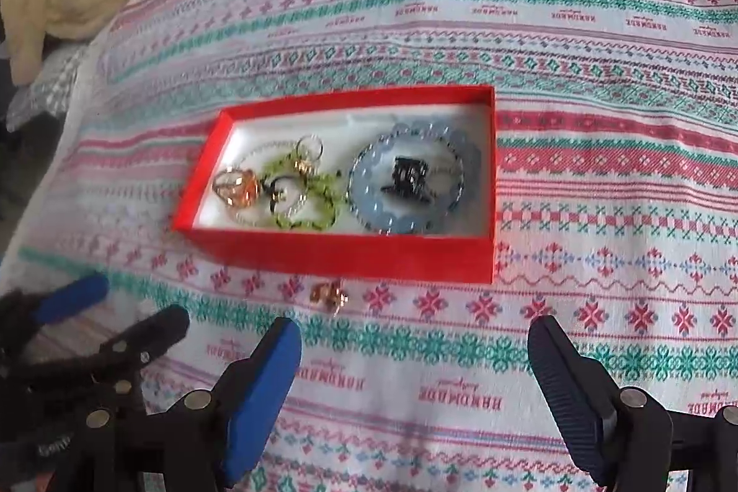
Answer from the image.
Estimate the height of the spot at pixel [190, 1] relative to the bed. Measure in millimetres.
It's 48 mm up.
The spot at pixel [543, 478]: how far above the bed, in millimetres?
Its height is 0 mm.
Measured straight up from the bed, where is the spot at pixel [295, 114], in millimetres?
It's 43 mm up.
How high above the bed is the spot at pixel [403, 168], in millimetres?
Its height is 47 mm.
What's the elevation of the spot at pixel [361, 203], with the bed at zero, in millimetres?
Its height is 41 mm.
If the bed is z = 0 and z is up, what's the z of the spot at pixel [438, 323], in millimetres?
It's 0 mm up.
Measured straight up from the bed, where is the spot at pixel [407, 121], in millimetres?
It's 36 mm up.
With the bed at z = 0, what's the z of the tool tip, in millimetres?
The drop is 66 mm.
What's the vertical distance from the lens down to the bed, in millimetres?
The camera is at 195 mm.
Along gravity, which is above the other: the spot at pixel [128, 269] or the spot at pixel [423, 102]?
It's the spot at pixel [423, 102].
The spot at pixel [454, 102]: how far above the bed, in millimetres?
Its height is 42 mm.
